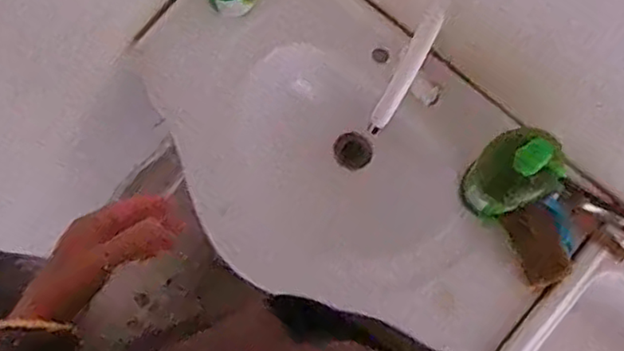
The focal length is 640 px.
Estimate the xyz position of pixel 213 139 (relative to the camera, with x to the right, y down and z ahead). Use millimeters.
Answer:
(-161, -60, 1059)

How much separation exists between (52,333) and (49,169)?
663 millimetres

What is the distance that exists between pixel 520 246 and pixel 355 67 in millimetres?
380

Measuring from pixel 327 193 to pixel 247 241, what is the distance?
15.1 centimetres

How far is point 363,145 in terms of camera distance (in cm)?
104.7

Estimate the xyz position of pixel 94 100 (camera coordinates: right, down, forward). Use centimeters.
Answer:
(-36.3, -12.7, 108.8)

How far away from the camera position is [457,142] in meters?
1.004

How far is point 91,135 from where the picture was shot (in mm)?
1131

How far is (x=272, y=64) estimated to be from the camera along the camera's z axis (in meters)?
1.037

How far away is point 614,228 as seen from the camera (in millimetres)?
946

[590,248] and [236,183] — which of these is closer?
[590,248]

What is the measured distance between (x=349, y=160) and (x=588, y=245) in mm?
391

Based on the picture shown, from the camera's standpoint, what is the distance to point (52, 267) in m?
0.515

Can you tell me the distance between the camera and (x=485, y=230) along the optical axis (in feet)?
3.228

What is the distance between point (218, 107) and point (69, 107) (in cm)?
24.3

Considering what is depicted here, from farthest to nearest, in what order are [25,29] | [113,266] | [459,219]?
[459,219], [25,29], [113,266]

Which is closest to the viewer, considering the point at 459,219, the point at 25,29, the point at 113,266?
the point at 113,266

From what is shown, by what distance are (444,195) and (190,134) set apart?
0.424m

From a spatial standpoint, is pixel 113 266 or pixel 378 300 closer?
pixel 113 266

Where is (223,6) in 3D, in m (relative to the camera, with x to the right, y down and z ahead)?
(-0.141, -0.273, 1.027)

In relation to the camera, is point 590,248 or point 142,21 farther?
point 142,21

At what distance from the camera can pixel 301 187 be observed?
1061 millimetres

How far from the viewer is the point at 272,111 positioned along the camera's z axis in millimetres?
1048
